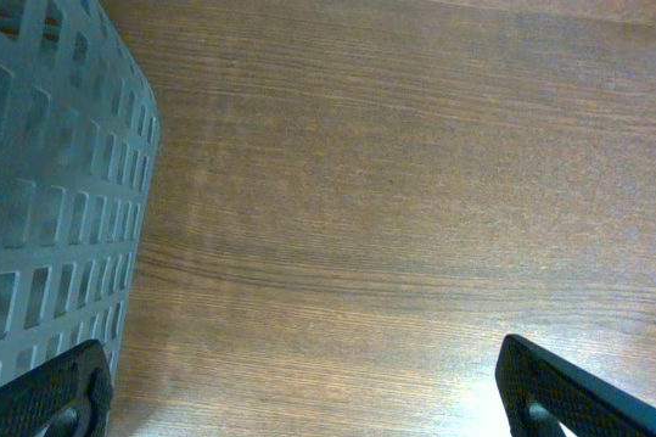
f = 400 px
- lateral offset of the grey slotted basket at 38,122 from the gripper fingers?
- 12.1cm to the left, roughly.
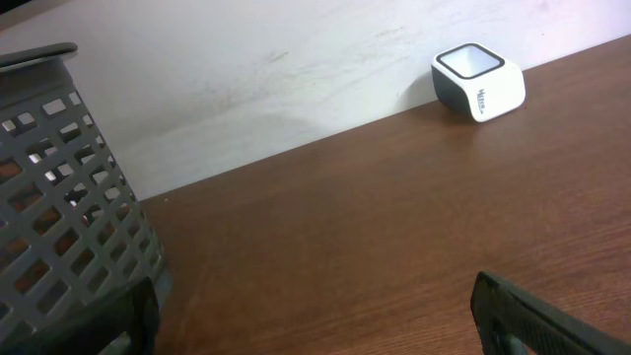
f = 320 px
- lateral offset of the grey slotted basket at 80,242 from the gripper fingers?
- 21.3cm to the left, roughly.
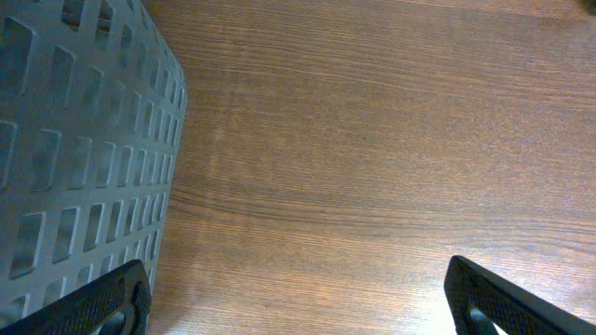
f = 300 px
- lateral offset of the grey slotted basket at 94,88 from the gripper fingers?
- 12.1cm to the left, roughly.
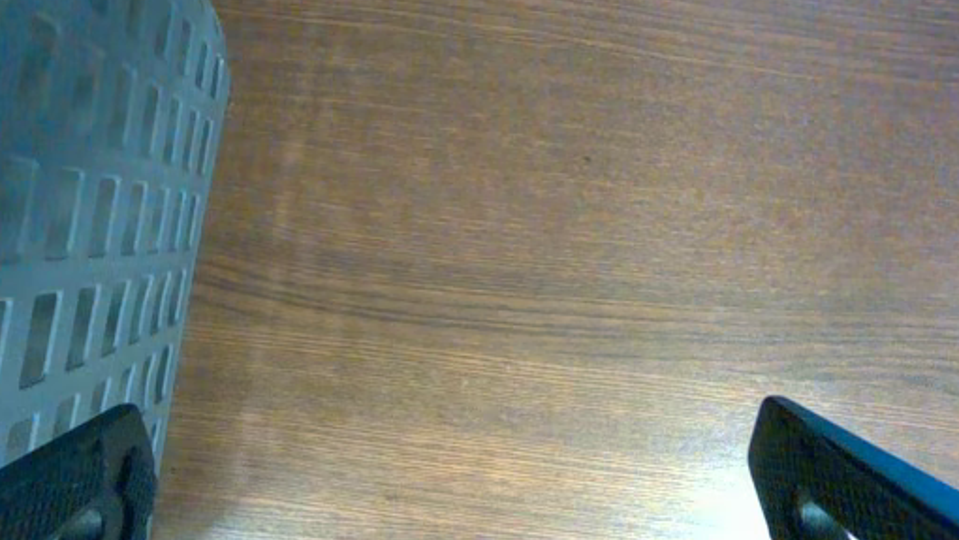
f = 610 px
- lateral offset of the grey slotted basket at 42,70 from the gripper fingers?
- 12.1cm to the left, roughly.
